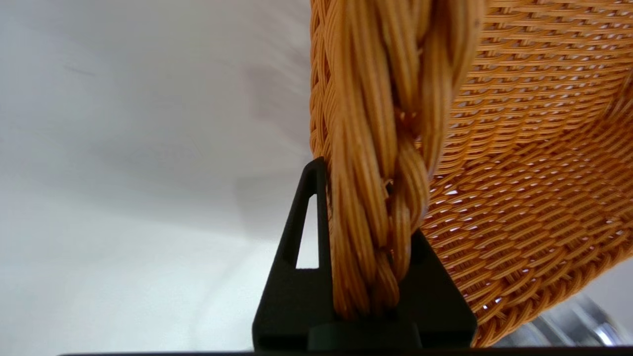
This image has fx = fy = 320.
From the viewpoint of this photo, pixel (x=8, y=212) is 161 millimetres away.
